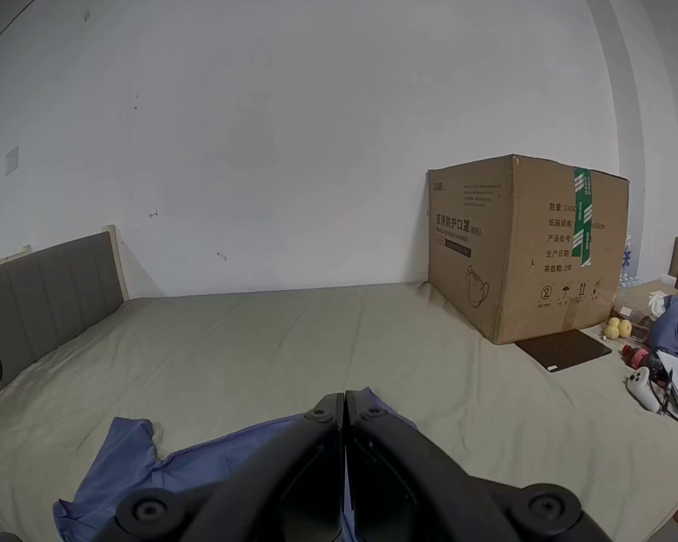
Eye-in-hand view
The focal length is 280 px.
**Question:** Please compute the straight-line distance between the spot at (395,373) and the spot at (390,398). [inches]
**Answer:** 3.4 inches

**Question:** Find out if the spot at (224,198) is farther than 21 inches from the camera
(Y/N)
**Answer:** Y

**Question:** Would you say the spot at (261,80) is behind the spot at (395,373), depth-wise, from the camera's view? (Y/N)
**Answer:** Y

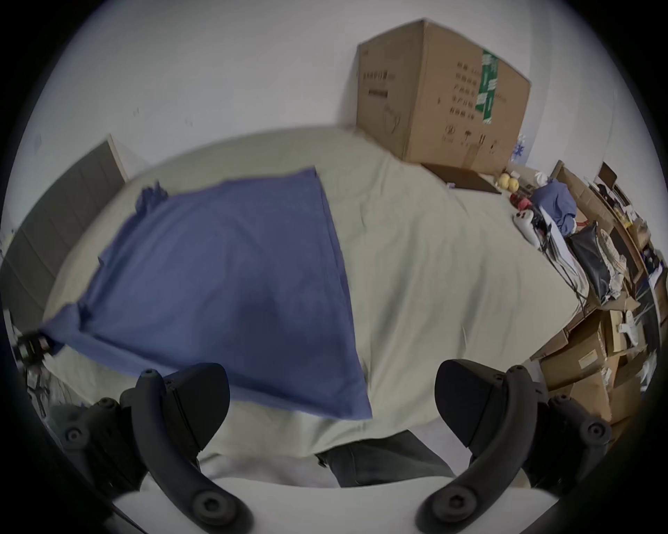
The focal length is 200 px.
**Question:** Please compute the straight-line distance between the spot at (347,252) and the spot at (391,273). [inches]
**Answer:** 2.9 inches

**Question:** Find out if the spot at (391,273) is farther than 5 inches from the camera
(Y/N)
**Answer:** Y

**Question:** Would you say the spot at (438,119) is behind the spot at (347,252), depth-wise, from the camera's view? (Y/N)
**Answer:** Y

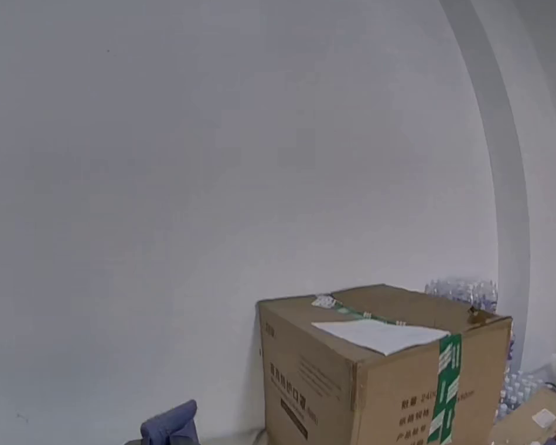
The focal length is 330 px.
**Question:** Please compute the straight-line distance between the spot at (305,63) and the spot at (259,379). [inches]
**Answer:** 48.5 inches

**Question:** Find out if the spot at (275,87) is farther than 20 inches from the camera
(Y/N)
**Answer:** Y

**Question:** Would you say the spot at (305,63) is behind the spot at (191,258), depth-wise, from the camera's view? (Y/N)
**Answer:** Y

